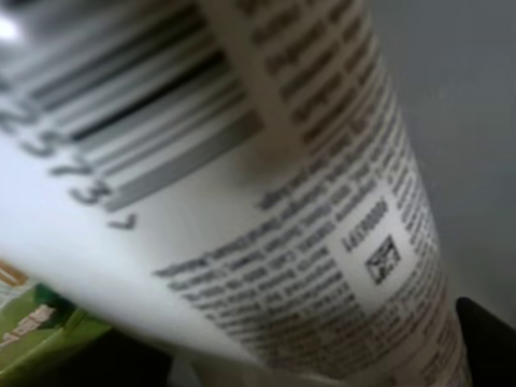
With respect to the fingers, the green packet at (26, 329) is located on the left.
